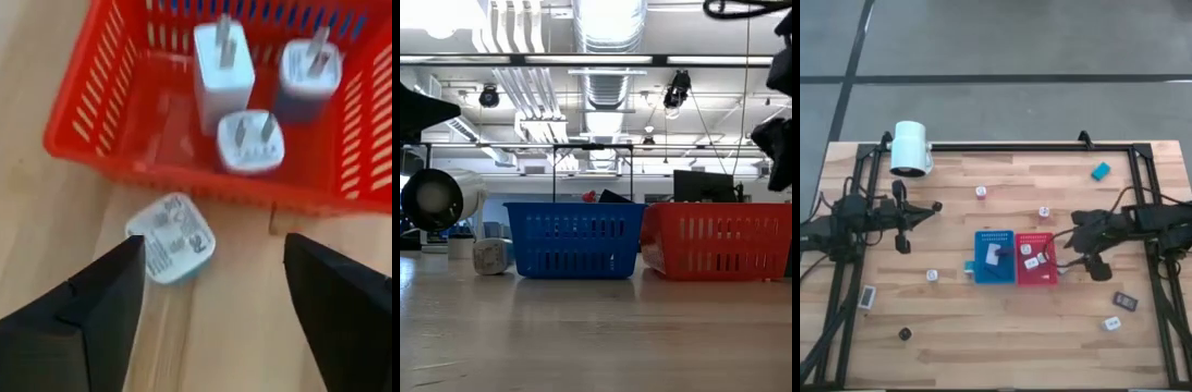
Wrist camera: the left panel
### What is the fingertip distance to the red tray at pixel [168, 120]? In meters, please.
Roughly 0.119 m

